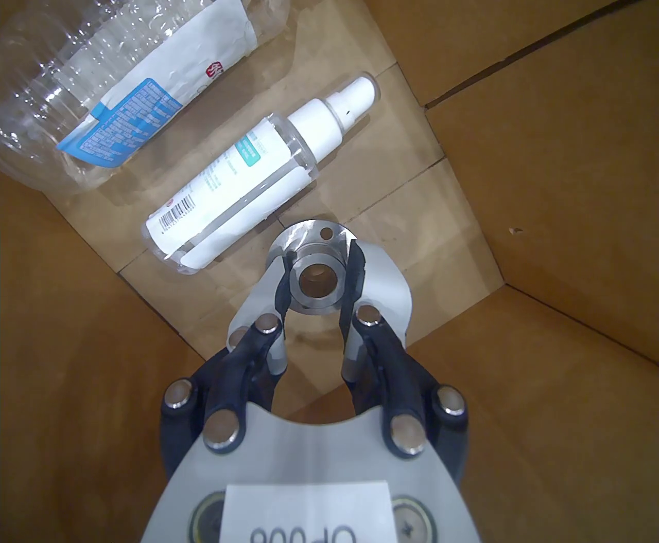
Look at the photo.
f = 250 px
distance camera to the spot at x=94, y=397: 11 cm
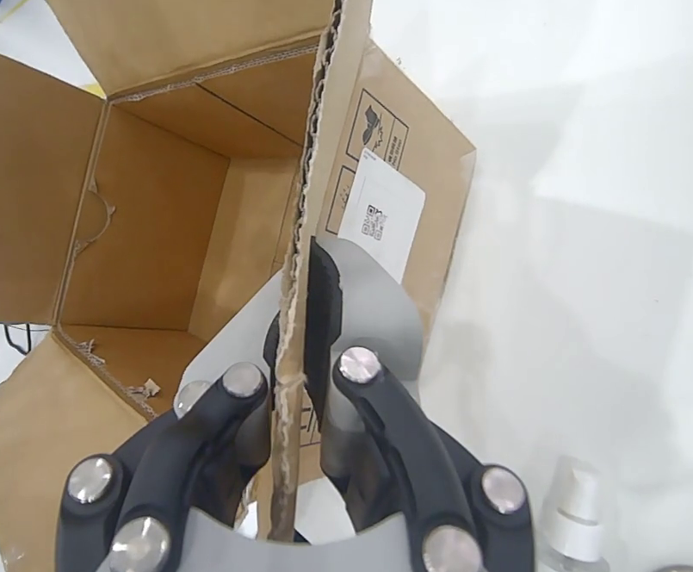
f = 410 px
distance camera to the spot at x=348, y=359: 9 cm
